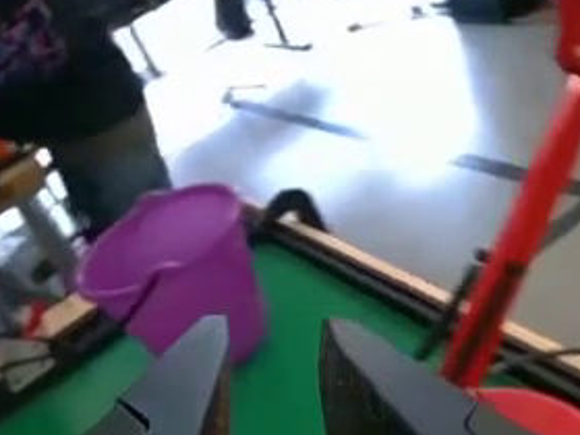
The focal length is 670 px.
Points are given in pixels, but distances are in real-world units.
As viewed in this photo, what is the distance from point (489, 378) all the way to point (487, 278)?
0.145 meters

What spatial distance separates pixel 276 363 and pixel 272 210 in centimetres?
23.7

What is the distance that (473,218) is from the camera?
222.3 centimetres

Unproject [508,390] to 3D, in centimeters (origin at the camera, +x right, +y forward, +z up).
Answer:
(13.6, 43.4, -10.9)

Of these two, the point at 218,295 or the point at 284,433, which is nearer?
the point at 284,433

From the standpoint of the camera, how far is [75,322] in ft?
2.598

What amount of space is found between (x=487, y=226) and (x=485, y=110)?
2.802 feet

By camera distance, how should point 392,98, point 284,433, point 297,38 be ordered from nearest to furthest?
point 284,433 → point 392,98 → point 297,38

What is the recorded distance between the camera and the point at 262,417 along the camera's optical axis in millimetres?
541

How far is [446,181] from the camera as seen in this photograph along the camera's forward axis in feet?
8.236

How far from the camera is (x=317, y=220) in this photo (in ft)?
2.664

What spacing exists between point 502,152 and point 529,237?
2.253 m

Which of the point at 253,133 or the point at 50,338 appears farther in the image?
the point at 253,133

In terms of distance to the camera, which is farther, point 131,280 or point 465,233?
point 465,233

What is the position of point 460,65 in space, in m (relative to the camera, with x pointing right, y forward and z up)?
(0.818, 3.386, 0.735)

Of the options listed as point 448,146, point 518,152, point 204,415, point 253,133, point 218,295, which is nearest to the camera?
point 204,415

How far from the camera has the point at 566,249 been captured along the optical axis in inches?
75.18

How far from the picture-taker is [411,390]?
7.8cm

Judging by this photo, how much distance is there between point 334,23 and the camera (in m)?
4.918

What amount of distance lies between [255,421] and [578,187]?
1854 mm

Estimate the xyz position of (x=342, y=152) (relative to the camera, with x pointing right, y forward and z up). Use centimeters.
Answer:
(23.1, 311.2, 29.3)

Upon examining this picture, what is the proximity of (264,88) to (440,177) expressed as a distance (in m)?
2.192

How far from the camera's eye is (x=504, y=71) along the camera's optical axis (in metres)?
3.111
